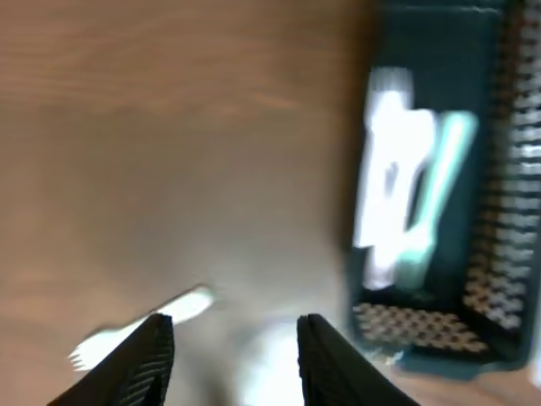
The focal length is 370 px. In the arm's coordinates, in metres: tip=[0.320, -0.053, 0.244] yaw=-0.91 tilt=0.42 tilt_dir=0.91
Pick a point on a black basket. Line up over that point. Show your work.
Black basket: pixel (482, 51)
Where the gripper would land: (257, 225)
Gap right in the image: about 0.191 m
Gap up in the image: about 0.156 m
Image right, in the arm's axes = (cos(yaw), sin(yaw)) = (cos(-0.91), sin(-0.91)) = (0.614, -0.790)
Image up, in the arm's axes = (-sin(yaw), cos(yaw)) = (0.790, 0.614)
Move = gap right * image right + gap up * image up = 0.191 * (0.614, -0.790) + 0.156 * (0.790, 0.614) = (0.241, -0.055) m
New position = tip + move = (0.320, -0.053) + (0.241, -0.055) = (0.561, -0.108) m
Distance to move = sqrt(0.241^2 + (-0.055)^2) = 0.247 m
Lined up before the move (within 0.02 m)? 0.247 >= 0.02, so no
